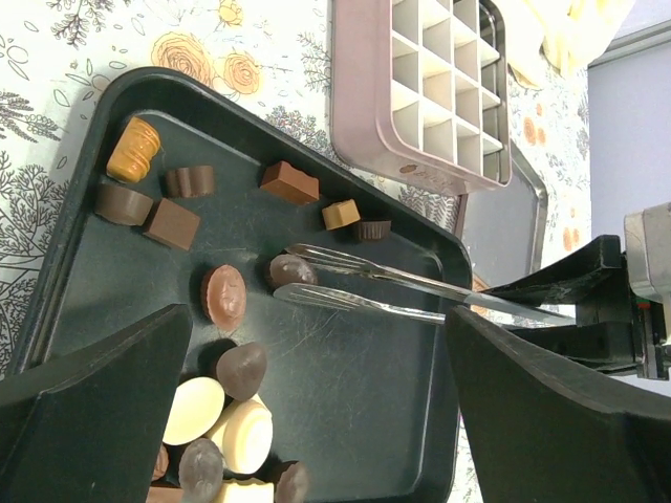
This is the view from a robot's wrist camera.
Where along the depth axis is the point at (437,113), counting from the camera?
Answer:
36.3 cm
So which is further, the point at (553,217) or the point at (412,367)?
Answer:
The point at (553,217)
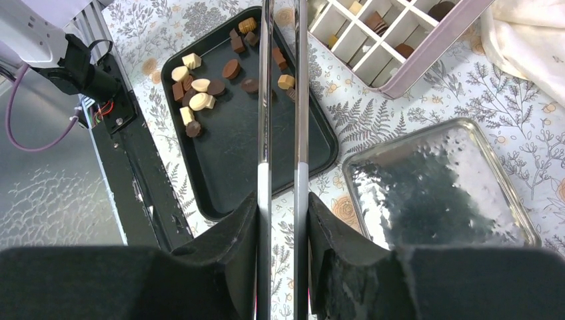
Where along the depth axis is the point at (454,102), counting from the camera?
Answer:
39.8 cm
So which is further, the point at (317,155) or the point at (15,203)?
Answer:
The point at (15,203)
